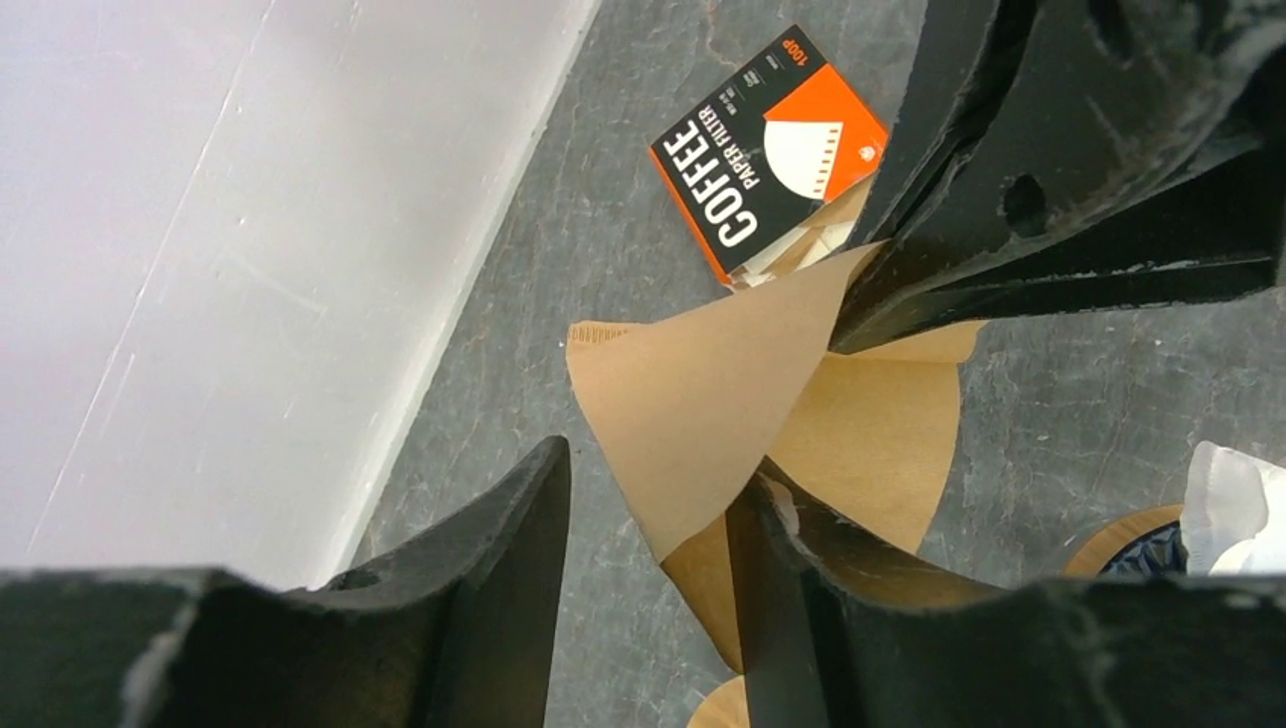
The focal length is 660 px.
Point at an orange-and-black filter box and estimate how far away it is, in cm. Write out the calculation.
Position in the image: (778, 143)
Edge pixels: (687, 220), (848, 86)
Apparent size = √((848 − 687)² + (220 − 86)²) = 209 px
Actual size ≈ 13.3 cm
Distance from the camera = focal length × actual size / apparent size = 660 × 13.3 / 209 = 42.0 cm
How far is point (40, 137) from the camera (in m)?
0.37
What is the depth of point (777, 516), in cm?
9.5
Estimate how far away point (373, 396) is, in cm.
61.1
